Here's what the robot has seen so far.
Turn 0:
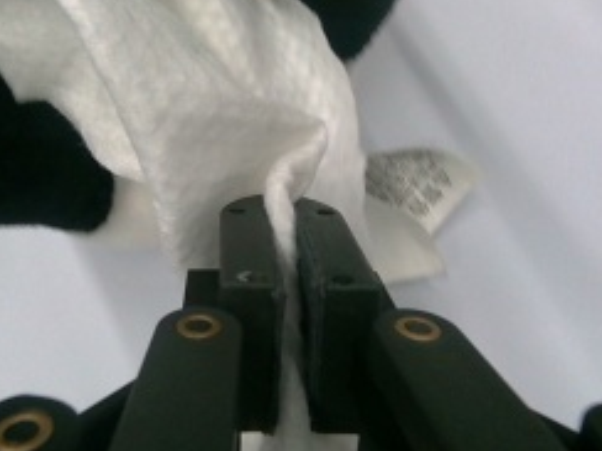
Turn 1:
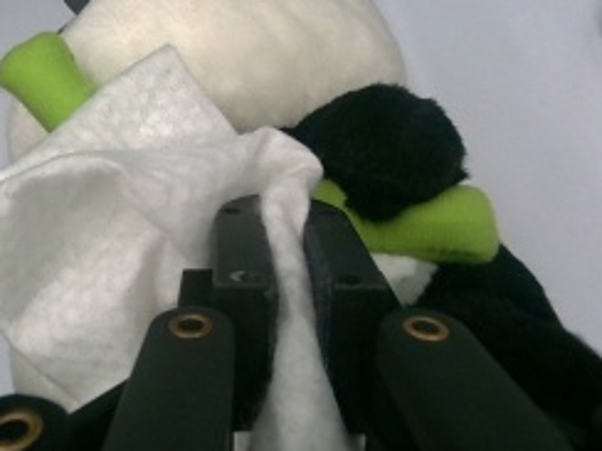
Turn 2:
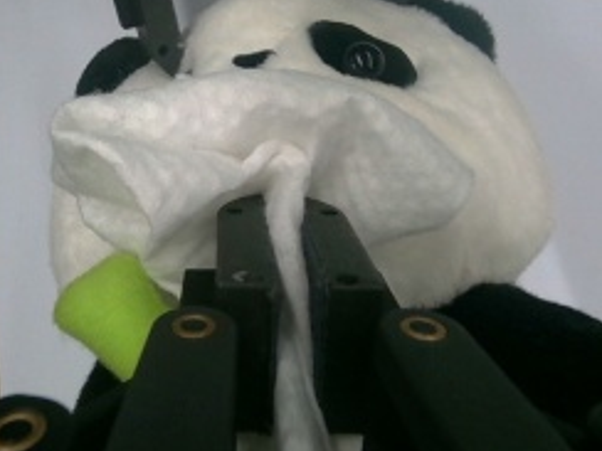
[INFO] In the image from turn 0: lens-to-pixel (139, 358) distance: 7.5 inches
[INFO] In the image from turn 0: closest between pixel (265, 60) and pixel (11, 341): pixel (265, 60)
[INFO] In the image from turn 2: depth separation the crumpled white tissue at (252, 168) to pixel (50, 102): 4.8 inches
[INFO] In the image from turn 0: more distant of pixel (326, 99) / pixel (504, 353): pixel (504, 353)
